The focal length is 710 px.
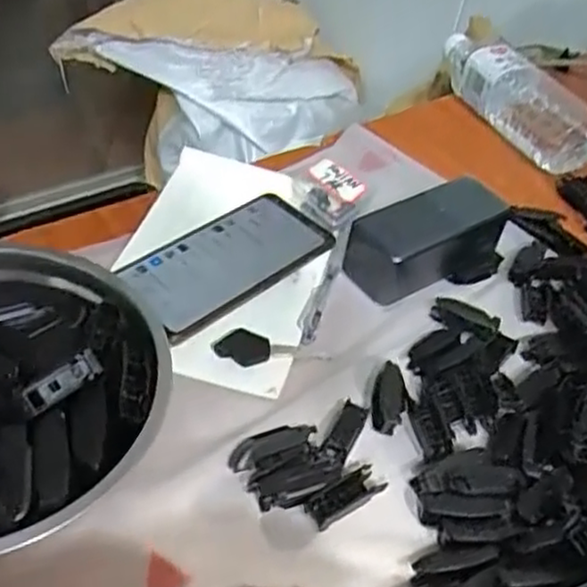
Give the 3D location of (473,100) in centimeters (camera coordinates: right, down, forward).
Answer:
(18.2, -19.6, 72.4)

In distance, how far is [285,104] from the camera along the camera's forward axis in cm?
115.9

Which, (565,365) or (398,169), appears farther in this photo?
(398,169)

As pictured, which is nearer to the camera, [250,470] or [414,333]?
[250,470]

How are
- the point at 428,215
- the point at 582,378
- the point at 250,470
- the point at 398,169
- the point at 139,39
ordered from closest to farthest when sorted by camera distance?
the point at 250,470 → the point at 582,378 → the point at 428,215 → the point at 398,169 → the point at 139,39

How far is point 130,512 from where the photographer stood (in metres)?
0.390

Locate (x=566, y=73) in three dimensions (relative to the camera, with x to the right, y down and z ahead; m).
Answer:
(0.310, -0.250, 0.813)

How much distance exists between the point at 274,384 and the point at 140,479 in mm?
104

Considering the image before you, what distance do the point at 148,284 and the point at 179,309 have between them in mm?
31

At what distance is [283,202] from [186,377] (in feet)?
0.603

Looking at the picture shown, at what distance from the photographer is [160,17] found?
42.85 inches

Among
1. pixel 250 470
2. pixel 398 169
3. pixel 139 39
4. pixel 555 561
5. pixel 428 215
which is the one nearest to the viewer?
pixel 555 561

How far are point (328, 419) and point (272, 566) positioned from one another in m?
0.095

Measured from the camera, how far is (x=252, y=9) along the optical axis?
1.081 meters

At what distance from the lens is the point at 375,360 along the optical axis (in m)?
0.485

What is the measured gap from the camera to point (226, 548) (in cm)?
38.9

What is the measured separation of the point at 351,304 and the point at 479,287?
0.347 ft

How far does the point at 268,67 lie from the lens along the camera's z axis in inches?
43.96

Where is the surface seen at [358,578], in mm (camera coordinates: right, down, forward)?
(35, 155, 384)

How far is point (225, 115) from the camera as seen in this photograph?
1135mm

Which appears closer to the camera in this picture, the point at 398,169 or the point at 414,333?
the point at 414,333

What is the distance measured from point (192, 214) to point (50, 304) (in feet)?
0.469

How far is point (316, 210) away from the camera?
1.876 feet
